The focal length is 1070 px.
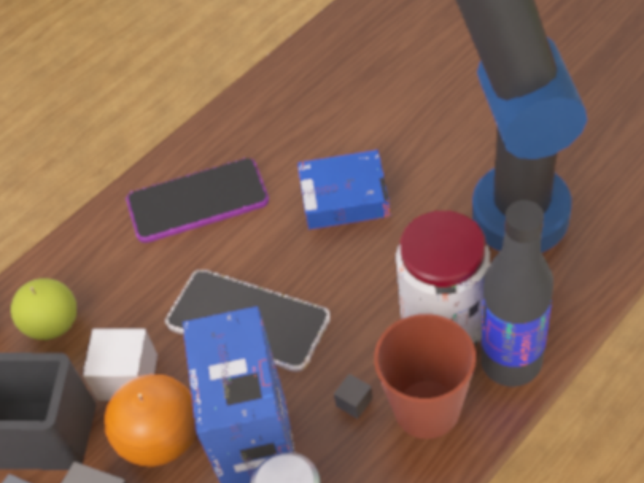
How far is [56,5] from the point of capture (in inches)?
108.62

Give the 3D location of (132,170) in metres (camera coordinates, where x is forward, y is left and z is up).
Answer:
(1.203, 0.205, 0.077)

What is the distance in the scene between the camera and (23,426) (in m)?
0.93

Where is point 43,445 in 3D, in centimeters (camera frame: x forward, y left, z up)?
(95.7, 24.1, -17.9)

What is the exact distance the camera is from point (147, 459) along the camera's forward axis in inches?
37.43

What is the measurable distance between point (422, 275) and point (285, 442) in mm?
185

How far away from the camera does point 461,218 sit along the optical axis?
0.95 meters

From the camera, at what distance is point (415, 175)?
1161 mm

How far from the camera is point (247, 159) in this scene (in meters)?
1.19

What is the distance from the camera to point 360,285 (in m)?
1.08

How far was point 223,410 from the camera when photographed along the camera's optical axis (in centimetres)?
83.0

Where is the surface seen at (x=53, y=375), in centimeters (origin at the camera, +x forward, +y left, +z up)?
(99.3, 24.1, -12.2)

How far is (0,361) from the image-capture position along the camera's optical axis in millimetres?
977
